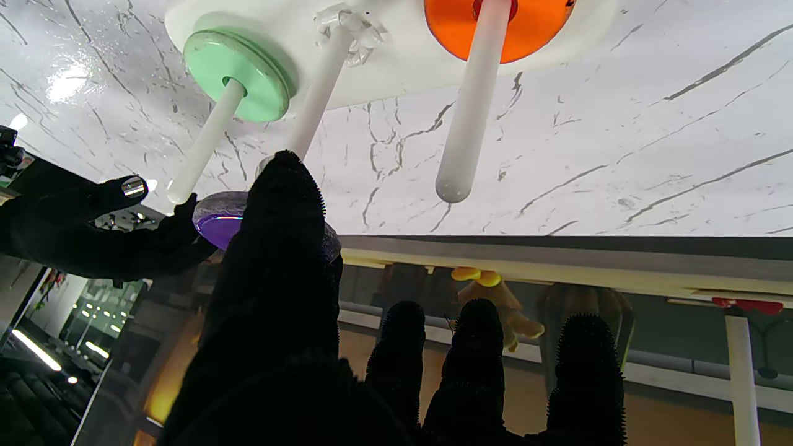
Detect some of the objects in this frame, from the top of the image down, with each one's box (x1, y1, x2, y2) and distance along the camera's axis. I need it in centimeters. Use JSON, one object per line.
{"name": "orange disc", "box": [424, 0, 574, 64], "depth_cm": 11.5}
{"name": "green disc", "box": [183, 29, 290, 121], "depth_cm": 17.9}
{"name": "yellow toy", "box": [451, 267, 545, 352], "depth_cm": 62.3}

